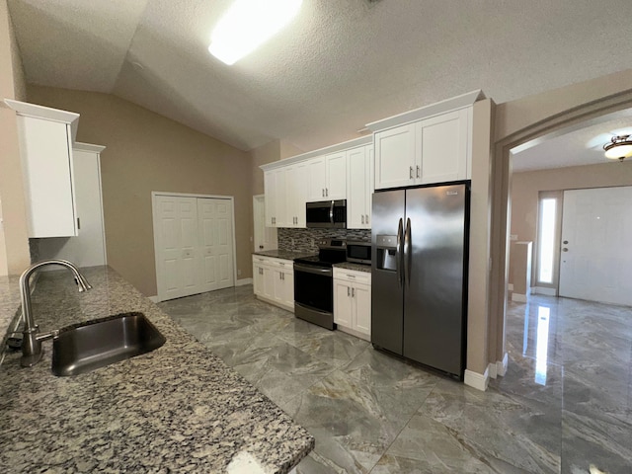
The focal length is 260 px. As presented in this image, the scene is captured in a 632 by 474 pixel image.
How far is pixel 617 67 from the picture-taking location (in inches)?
84.7

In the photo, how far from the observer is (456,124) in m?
2.29

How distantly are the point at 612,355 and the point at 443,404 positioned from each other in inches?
87.9

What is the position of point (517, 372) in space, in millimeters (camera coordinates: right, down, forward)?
(1944, 1307, 2518)

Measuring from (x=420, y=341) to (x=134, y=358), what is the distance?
92.7 inches

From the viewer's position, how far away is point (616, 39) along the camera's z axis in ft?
6.57

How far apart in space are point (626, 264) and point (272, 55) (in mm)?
6321

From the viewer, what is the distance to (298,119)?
4.16 metres

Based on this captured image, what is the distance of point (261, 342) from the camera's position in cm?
323

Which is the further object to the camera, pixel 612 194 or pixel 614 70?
pixel 612 194

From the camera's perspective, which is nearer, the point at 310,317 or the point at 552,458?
the point at 552,458

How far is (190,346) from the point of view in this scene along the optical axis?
45.4 inches

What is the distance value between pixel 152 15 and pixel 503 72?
3518 mm

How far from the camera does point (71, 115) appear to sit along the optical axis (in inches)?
86.5

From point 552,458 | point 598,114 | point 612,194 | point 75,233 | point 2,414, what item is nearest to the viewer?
point 2,414

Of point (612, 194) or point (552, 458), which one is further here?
point (612, 194)

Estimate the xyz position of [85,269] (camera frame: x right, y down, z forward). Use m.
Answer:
(-2.89, 0.40, 3.28)

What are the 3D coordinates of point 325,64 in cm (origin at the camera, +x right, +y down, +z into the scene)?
(10, -190, 289)

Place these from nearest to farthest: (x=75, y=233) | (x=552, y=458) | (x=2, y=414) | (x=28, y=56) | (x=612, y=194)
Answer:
(x=2, y=414) < (x=552, y=458) < (x=75, y=233) < (x=28, y=56) < (x=612, y=194)

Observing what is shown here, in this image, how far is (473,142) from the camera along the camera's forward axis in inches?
87.1

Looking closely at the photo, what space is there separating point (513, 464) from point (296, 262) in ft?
9.83

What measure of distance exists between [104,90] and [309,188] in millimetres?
3604

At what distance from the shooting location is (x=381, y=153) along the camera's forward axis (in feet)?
9.22
